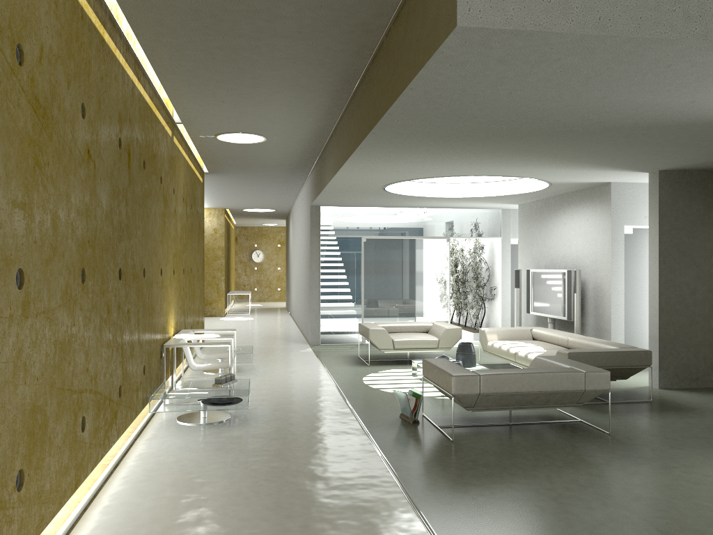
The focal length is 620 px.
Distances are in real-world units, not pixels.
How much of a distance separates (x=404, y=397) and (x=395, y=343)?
11.2ft

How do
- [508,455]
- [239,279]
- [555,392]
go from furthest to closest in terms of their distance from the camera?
[239,279] > [555,392] > [508,455]

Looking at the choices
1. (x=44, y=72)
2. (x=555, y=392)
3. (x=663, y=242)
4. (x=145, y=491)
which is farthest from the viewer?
(x=663, y=242)

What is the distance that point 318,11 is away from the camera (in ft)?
14.2

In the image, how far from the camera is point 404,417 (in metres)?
6.10

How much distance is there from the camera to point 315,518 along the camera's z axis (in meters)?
3.69

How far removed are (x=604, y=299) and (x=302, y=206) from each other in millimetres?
7398

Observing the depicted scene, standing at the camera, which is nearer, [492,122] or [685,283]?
[492,122]

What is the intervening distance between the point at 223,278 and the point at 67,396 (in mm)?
15489

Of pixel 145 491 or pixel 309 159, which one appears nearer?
pixel 145 491

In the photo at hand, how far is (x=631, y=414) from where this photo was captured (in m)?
6.30

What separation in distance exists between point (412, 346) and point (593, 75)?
6123mm

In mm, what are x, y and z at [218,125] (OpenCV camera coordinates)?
(-1747, -1800, 7843)

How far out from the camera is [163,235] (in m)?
6.89

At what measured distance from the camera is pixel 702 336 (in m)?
7.72

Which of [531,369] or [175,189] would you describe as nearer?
[531,369]

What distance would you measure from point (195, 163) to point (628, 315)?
7.15 m

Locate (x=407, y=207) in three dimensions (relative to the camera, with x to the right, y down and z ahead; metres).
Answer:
(1.02, -1.18, 12.28)

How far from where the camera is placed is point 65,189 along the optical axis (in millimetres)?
3395

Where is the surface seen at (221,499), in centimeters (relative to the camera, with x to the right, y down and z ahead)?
(-87, 150, 399)

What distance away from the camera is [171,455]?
16.2 ft

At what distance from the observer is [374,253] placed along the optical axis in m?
12.1

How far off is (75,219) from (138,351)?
213 cm
